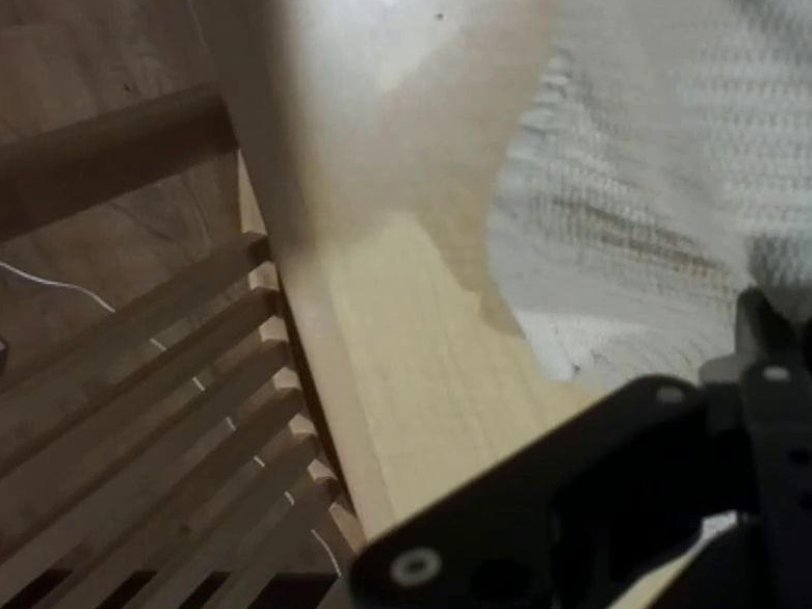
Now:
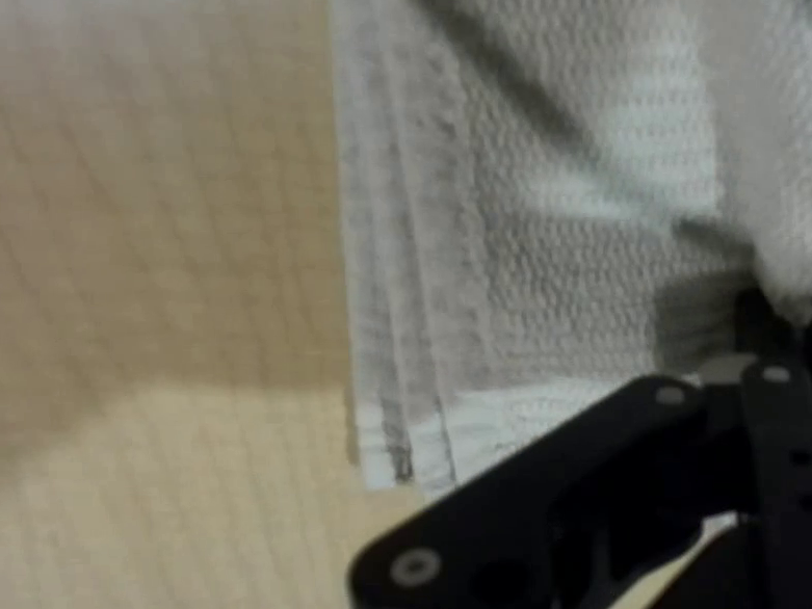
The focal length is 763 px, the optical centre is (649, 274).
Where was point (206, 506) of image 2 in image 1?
hidden
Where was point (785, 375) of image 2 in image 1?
on the gripper
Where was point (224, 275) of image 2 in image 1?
hidden
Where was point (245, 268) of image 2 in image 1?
out of view
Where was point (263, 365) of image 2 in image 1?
out of view
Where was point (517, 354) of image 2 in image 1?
out of view
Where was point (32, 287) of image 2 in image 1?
hidden
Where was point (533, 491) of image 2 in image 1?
on the gripper
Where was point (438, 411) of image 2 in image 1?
out of view
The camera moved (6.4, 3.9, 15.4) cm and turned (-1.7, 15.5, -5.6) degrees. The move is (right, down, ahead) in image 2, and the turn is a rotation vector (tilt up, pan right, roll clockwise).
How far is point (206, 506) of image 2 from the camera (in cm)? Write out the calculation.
In image 1: hidden, so can't triangulate
Depth by eye ≈ 18.9 cm
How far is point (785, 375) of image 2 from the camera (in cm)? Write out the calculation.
In image 1: it moves with the camera, so can't triangulate
Depth by eye ≈ 13.0 cm
